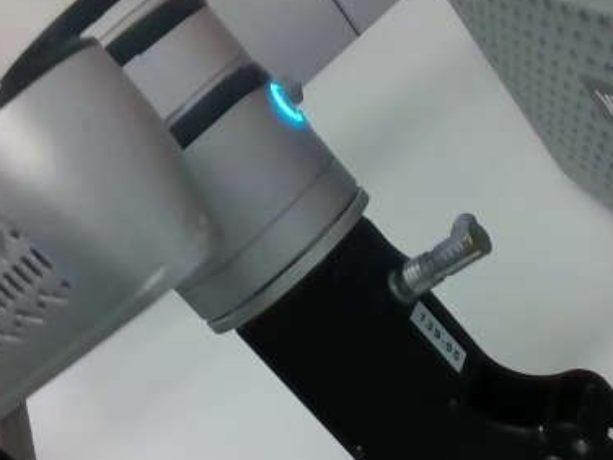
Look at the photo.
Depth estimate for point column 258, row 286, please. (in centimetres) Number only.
23.2
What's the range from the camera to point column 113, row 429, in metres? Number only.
0.573
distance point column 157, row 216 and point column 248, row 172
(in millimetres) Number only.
40
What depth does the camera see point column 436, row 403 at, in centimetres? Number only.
24.4
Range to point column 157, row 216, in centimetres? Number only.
18.8
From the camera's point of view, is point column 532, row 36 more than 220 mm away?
Yes
